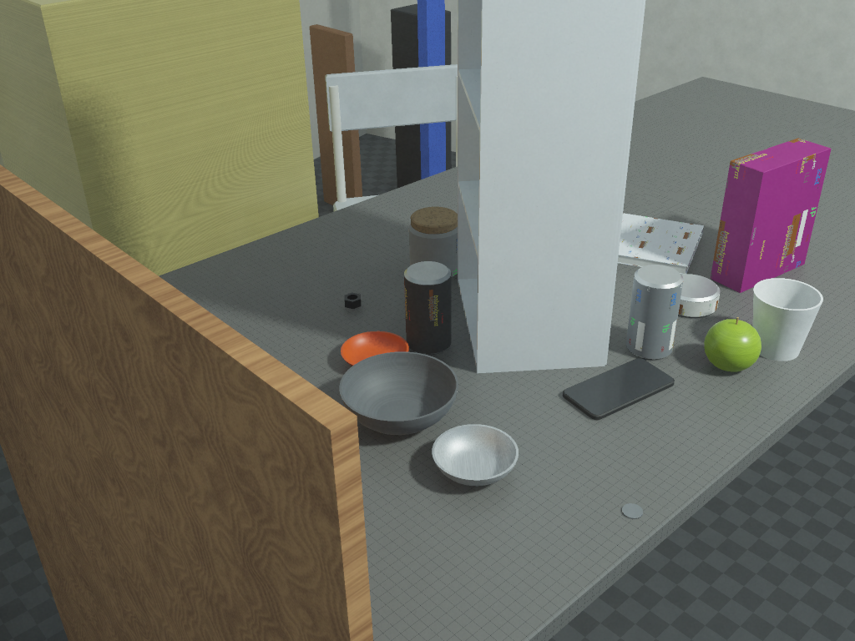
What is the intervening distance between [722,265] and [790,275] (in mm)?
131

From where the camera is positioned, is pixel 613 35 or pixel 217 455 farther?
pixel 613 35

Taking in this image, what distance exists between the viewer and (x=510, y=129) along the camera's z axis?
1.045 m

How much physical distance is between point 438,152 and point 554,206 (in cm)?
250.9

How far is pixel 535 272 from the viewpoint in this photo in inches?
45.20

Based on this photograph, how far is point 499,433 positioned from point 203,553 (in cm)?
40.2

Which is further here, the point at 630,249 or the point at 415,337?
the point at 630,249

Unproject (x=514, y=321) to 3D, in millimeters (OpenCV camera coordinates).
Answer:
(118, 2, 1185)

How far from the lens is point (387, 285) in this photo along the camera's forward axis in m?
1.447

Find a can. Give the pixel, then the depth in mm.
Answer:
(654,311), 1201 mm

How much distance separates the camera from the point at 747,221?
134.7cm

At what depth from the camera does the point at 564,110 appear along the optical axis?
3.404ft

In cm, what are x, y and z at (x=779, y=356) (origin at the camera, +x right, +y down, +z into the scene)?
(49.4, 5.1, 123.3)

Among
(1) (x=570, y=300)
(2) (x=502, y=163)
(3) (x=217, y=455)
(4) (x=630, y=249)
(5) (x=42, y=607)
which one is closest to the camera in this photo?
(3) (x=217, y=455)

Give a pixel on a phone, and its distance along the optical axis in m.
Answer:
[618,388], 1.174 m

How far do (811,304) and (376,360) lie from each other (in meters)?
0.615

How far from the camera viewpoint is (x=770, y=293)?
1.261m

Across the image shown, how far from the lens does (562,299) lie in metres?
1.172

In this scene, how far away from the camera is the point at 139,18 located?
208.3 cm
